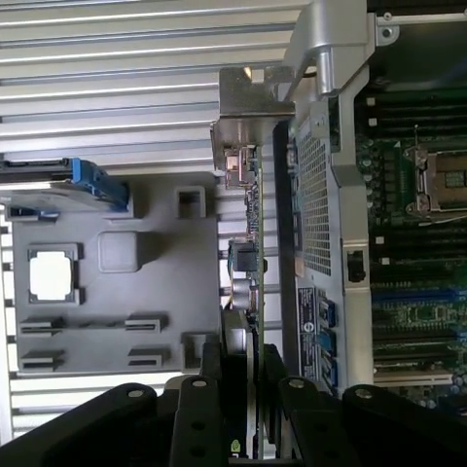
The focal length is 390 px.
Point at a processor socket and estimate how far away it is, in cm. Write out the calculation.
Pixel: (457, 180)
Endpoints: (454, 146), (456, 216)
Size in the image = sqrt((456 - 454)^2 + (216 - 146)^2) = 70 px
Physical size: about 7.0 cm
Distance = focal length * physical size / size in the image = 390 * 7.0 / 70 = 39.0 cm
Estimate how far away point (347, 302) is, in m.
0.238
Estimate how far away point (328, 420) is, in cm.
9.0
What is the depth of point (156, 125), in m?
0.408
